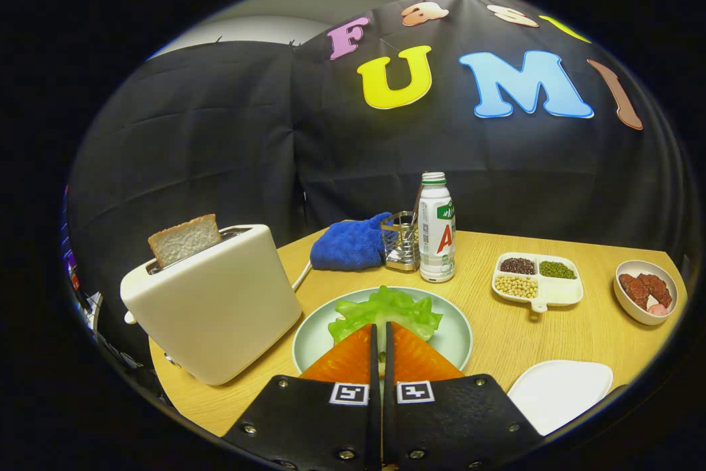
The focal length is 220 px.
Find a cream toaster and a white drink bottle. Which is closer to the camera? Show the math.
Cream toaster: pixel (217, 304), depth ≈ 17.0 cm
White drink bottle: pixel (436, 234), depth ≈ 33.9 cm
Compare the depths: 17.0 < 33.9
Closer: cream toaster
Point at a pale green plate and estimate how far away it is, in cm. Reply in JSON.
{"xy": [457, 338], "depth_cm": 21.3}
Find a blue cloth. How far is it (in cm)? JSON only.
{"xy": [350, 245], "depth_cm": 46.4}
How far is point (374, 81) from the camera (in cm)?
60.8
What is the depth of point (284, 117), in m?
0.896
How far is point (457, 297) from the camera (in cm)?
32.0
